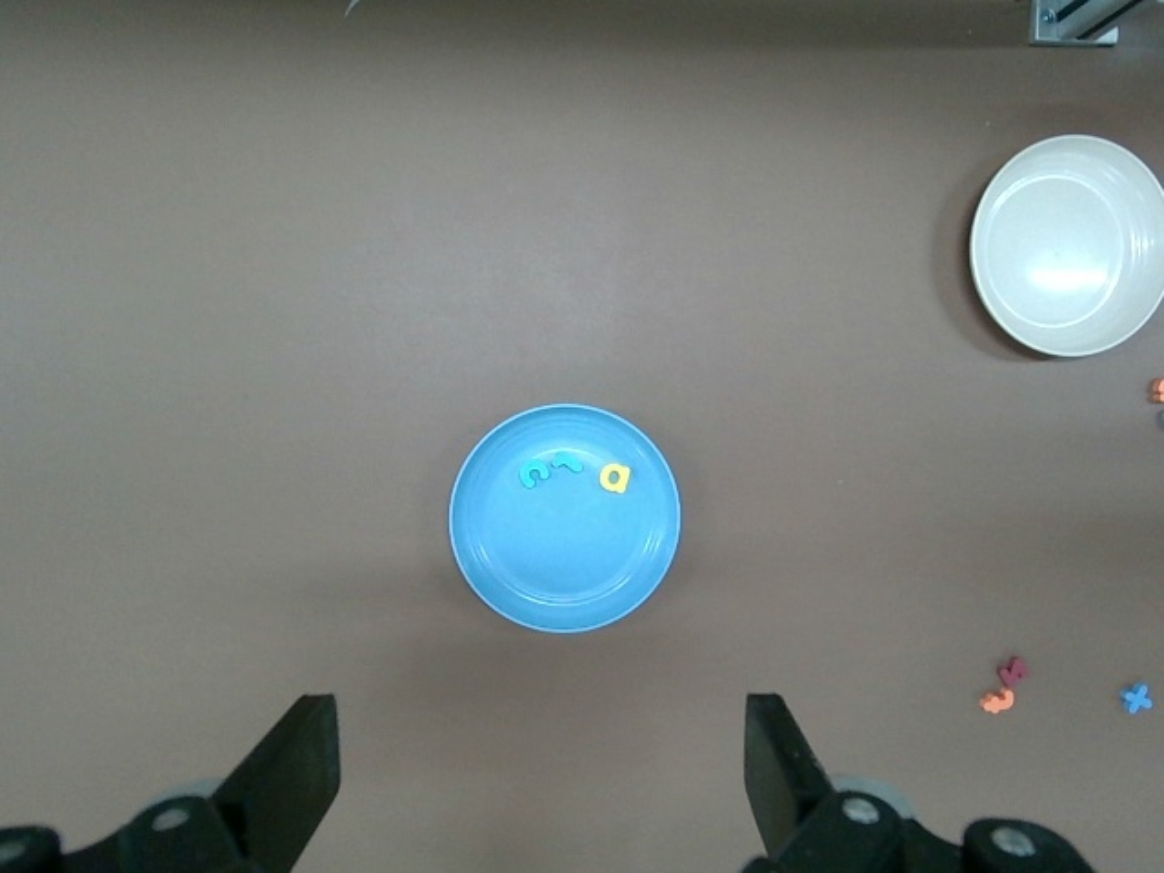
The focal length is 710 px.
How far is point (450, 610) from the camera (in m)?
0.624
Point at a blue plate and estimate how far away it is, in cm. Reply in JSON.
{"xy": [564, 508], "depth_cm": 62.1}
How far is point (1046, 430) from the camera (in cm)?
66.5
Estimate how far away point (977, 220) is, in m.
0.624
